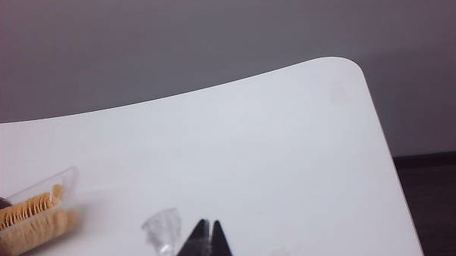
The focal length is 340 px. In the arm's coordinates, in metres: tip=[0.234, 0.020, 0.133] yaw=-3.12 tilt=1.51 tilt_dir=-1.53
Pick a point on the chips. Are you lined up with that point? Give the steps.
Chips: at (25, 222)
Where the gripper would land if lowered vertically: below the image
Gap right in the image ≈ -0.256 m
Gap up in the image ≈ 0.140 m
Image right, in the arm's axes = (cos(yaw), sin(yaw)) = (cos(-3.12), sin(-3.12)) = (-1.000, -0.022)
Image up, in the arm's axes = (-sin(yaw), cos(yaw)) = (0.022, -1.000)
Move = gap right * image right + gap up * image up = -0.256 * (-1.000, -0.022) + 0.140 * (0.022, -1.000) = (0.259, -0.134) m
New position = tip + move = (0.234, 0.020) + (0.259, -0.134) = (0.493, -0.114) m
Length of the move = sqrt(0.259^2 + (-0.134)^2) = 0.292 m
Lined up (within 0.02 m)? 0.292 >= 0.02, so no
